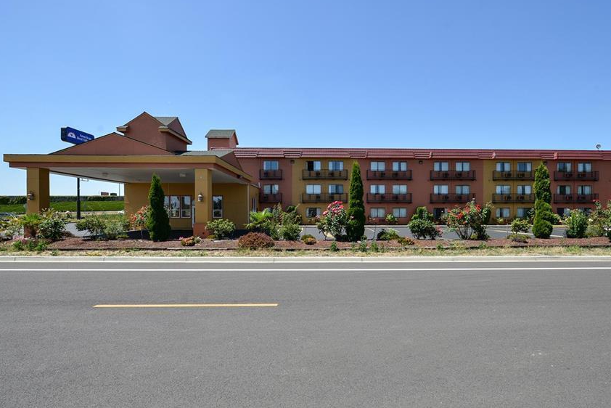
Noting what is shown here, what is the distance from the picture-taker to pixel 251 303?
721 centimetres

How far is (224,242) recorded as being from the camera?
1766 cm

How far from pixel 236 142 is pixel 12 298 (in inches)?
1374

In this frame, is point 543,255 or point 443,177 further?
point 443,177

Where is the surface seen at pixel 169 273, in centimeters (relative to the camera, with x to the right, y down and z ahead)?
(-383, 197, 1087)

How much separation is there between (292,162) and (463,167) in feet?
62.5

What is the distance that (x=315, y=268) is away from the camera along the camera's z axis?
11.5m

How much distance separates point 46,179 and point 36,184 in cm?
81

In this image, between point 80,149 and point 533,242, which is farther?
point 80,149

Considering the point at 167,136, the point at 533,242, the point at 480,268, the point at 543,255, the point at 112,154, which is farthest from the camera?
the point at 167,136

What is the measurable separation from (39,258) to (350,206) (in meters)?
12.8

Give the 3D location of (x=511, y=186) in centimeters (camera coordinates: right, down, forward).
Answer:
(2302, -189, 4178)

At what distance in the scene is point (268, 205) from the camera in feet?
136

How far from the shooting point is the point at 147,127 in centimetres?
2619

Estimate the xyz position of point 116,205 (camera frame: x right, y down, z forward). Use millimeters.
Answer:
(-32693, 248, 67420)

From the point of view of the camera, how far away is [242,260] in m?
13.5

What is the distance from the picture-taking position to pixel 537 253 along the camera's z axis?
1453cm

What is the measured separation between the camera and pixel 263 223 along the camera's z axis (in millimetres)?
19608

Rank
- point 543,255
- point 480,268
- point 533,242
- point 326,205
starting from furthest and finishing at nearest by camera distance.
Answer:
1. point 326,205
2. point 533,242
3. point 543,255
4. point 480,268

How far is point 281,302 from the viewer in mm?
7252

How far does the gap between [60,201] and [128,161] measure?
63.1 meters

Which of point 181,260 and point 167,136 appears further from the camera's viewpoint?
point 167,136

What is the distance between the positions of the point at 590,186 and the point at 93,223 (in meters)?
48.7
